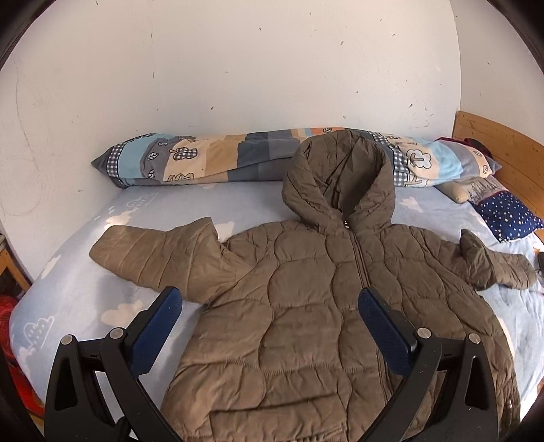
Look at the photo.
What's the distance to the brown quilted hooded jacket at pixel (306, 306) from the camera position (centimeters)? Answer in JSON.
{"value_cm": 27.8}
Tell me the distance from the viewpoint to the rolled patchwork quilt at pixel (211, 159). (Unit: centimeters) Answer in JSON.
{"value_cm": 69.8}
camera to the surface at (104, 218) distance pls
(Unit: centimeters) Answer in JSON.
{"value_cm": 56.2}
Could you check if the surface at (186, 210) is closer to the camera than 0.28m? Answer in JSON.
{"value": false}
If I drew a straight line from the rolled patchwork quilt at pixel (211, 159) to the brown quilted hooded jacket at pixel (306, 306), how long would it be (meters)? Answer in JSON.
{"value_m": 0.607}
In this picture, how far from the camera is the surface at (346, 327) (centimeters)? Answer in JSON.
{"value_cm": 24.3}
